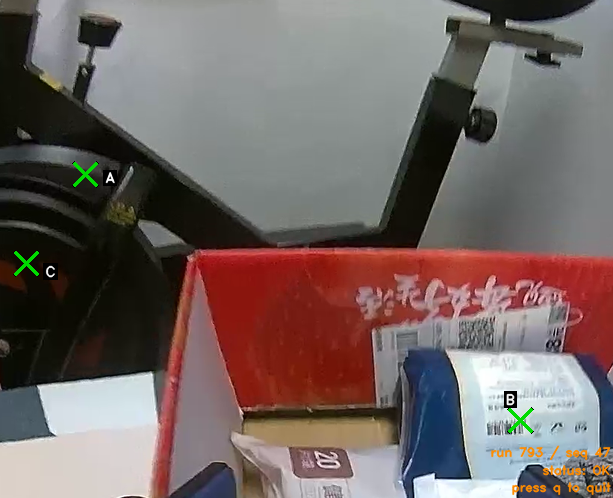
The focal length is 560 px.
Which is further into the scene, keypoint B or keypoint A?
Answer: keypoint A
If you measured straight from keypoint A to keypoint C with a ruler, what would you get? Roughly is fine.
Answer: 16 centimetres
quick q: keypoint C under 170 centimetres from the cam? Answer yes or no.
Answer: yes
